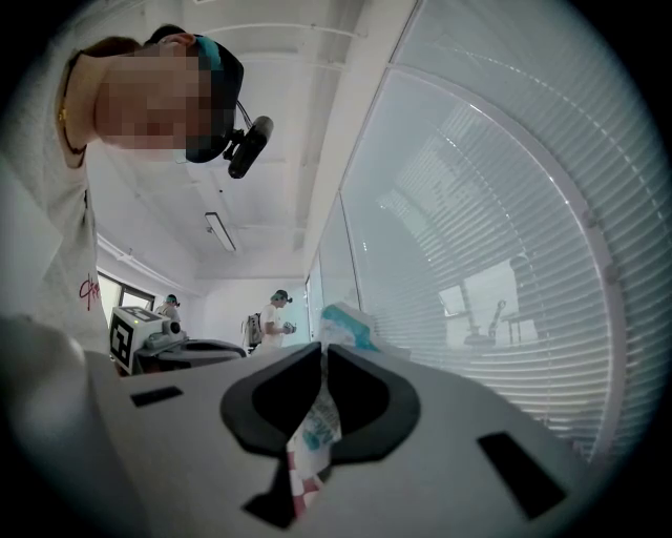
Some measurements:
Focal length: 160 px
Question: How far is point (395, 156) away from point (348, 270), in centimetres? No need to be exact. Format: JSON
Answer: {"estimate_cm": 89}

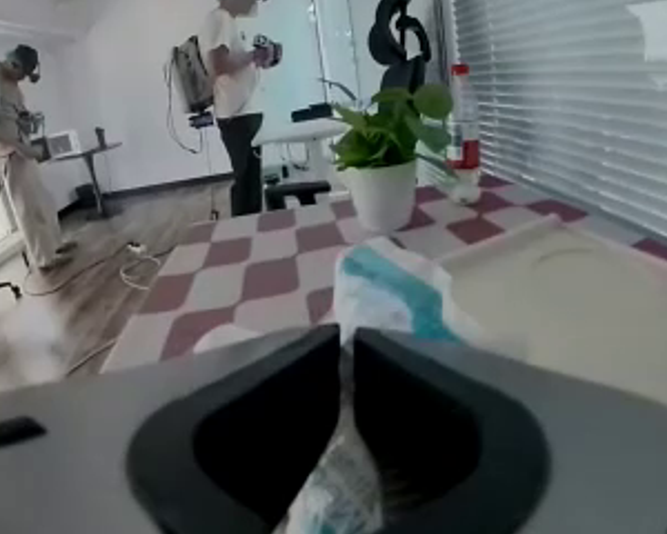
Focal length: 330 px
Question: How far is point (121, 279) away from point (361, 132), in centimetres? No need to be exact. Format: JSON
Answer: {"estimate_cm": 219}

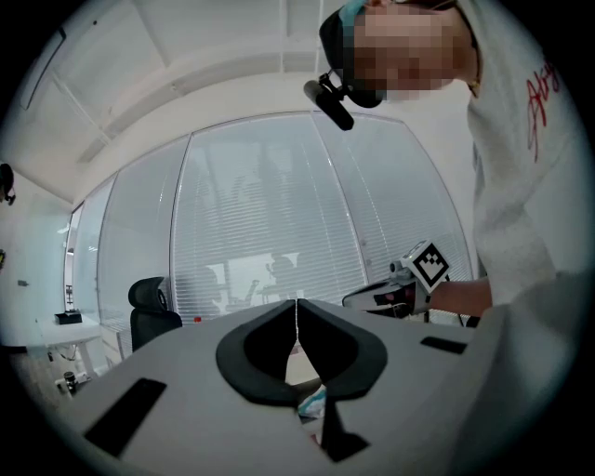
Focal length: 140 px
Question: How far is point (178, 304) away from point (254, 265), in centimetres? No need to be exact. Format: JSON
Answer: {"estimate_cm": 53}

